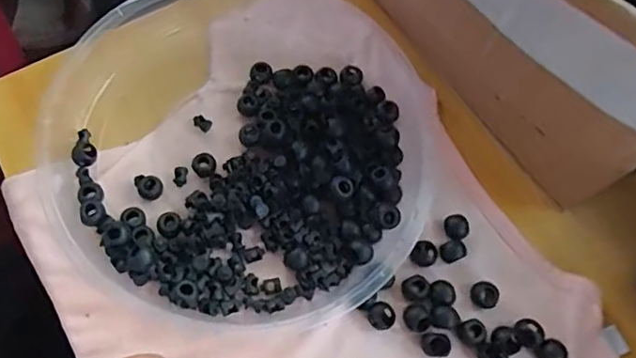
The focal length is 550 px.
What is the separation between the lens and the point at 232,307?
1.047 feet

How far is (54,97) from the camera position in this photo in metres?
0.321

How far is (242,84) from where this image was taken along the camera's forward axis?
0.376 m

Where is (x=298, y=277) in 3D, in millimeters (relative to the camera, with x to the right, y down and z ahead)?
(-13, 58, 331)

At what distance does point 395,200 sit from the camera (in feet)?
1.144

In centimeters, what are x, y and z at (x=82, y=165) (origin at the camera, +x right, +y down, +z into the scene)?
(-15.0, -0.8, 33.1)

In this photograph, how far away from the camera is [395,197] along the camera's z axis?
34.7cm

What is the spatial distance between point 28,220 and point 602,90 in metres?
0.327

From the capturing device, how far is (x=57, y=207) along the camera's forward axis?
1.078 feet

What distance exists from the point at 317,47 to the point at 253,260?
16.6 centimetres

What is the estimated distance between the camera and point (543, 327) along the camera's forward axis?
34.1 cm

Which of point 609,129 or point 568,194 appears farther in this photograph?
point 568,194

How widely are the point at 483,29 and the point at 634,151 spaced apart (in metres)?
0.099

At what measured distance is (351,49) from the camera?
39.9cm

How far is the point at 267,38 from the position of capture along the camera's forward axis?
0.397 meters

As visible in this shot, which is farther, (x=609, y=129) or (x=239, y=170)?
(x=239, y=170)

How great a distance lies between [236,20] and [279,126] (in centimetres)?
10.7

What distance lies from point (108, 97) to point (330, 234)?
17.5 centimetres

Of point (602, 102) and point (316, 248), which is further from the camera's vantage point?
point (316, 248)

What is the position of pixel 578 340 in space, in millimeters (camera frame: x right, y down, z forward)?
(145, 91, 341)

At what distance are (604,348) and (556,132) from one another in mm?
127
